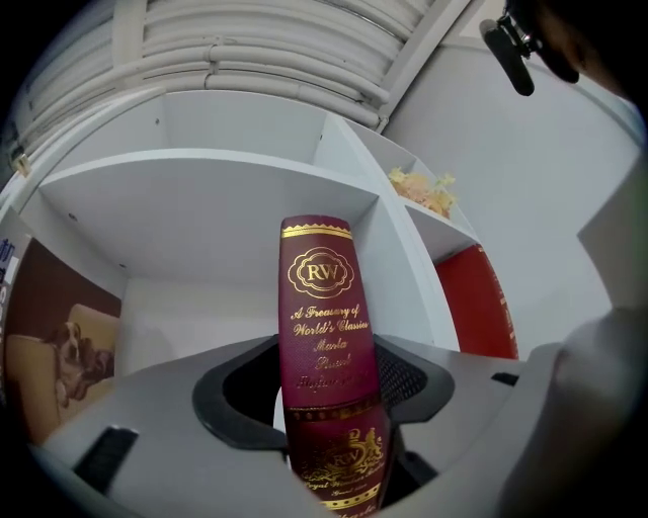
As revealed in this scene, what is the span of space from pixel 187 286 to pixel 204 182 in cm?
22.6

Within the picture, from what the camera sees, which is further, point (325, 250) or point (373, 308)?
point (373, 308)

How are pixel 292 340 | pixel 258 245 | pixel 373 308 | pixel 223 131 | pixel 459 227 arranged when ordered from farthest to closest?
pixel 223 131, pixel 459 227, pixel 258 245, pixel 373 308, pixel 292 340

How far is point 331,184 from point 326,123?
285 mm

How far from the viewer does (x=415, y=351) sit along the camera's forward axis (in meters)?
0.070

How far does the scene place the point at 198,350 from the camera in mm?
185

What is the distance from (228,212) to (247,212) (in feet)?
0.057

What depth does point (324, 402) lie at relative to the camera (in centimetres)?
6.8

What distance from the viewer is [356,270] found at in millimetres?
106

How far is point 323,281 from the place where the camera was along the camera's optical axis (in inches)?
3.75

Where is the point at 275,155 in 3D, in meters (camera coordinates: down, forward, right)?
(-0.269, 0.338, -0.123)

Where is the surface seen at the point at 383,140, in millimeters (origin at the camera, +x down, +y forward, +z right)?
(-312, 323, 154)

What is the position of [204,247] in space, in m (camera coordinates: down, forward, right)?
(-0.015, 0.149, -0.137)

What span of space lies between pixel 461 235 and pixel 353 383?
27.1 centimetres

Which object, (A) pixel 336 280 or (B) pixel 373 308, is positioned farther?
(B) pixel 373 308

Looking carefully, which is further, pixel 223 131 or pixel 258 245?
pixel 223 131

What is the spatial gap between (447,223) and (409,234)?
4.91 inches

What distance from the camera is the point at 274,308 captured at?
268mm

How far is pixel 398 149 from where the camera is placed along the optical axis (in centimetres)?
34.6

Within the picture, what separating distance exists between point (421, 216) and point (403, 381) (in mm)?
164

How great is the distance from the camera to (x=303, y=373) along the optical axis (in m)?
0.075

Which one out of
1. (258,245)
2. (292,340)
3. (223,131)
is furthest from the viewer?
(223,131)

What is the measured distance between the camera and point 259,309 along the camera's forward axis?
257 mm
